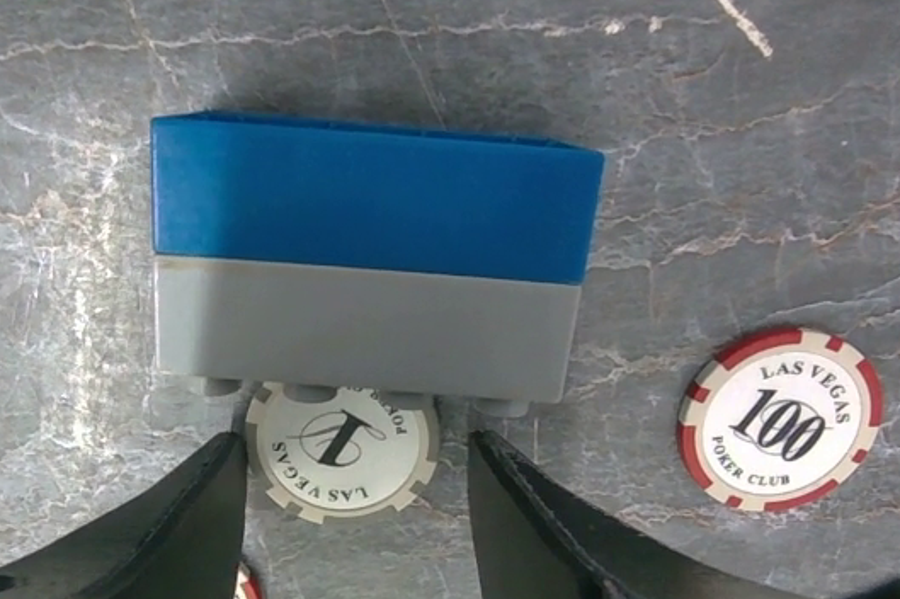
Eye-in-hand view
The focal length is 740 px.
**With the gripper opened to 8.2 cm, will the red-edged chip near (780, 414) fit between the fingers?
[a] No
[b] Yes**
b

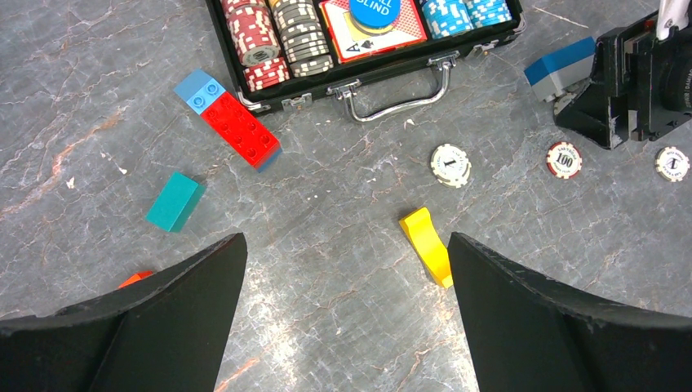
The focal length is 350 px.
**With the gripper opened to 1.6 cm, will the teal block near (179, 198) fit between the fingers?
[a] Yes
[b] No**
b

